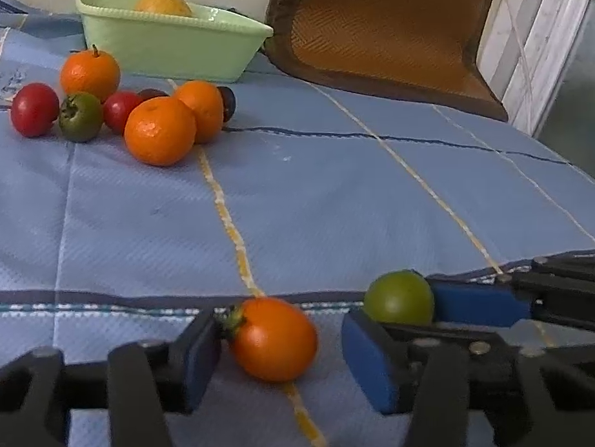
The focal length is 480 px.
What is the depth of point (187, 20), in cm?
34.6
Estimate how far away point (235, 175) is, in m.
0.26
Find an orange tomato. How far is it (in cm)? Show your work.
Location: (274, 343)
Edges: (230, 340), (317, 340)
Apparent size = 317 - 230 = 87 px
True size ≈ 2.8 cm
Distance from the camera = focal length · true size / apparent size = 480 · 2.8 / 87 = 15.4 cm
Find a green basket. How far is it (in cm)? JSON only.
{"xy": [217, 43], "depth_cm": 37.7}
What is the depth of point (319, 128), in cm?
36.1
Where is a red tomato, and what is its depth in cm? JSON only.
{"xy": [34, 107], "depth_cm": 22.8}
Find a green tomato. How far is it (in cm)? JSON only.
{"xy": [80, 119], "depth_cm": 23.8}
